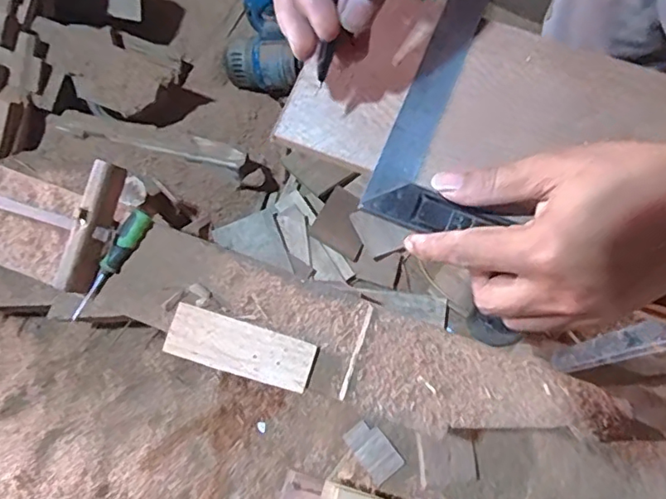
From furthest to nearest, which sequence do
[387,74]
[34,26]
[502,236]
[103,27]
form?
[103,27], [34,26], [387,74], [502,236]

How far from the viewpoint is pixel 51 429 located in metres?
1.02

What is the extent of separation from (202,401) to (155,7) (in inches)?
32.46

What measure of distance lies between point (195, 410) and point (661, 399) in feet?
2.97

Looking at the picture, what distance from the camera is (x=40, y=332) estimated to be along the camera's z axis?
103.0 centimetres

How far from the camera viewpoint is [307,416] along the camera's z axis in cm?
102.8

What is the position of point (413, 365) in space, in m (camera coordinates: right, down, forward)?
(0.113, 0.162, 0.762)

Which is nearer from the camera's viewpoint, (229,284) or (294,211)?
(229,284)

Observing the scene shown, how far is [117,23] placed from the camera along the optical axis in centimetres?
104.1

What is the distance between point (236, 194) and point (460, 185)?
83.4 centimetres

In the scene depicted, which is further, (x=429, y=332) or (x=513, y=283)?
(x=429, y=332)

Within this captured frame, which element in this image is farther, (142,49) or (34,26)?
(142,49)

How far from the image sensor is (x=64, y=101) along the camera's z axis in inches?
38.75

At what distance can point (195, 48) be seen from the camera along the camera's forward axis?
3.885 feet

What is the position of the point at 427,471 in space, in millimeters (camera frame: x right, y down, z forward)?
(175, 410, 1007)

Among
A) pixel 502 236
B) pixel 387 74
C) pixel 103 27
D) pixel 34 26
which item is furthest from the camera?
pixel 103 27

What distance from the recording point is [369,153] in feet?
1.11

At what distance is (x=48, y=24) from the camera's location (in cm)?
93.6

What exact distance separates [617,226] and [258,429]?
2.917 ft

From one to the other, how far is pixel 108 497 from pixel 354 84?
93.9cm

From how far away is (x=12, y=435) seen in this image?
1.01m

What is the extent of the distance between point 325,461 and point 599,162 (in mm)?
877

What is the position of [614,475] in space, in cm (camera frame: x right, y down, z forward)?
(51.8, 41.6, 100.3)
